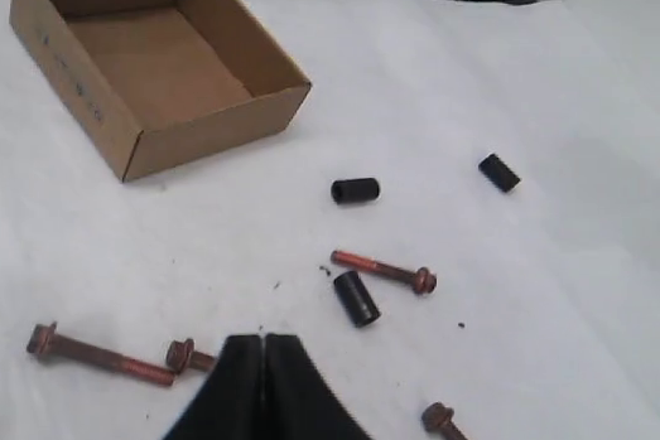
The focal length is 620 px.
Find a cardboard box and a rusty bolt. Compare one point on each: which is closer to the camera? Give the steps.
Cardboard box: at (153, 54), depth: about 47.0 cm
Rusty bolt: at (182, 354), depth: about 31.9 cm
Depths: 31.9 < 47.0
Closer to the camera: rusty bolt
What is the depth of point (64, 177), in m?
0.373
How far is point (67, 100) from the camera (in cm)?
40.1
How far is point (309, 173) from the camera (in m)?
0.460
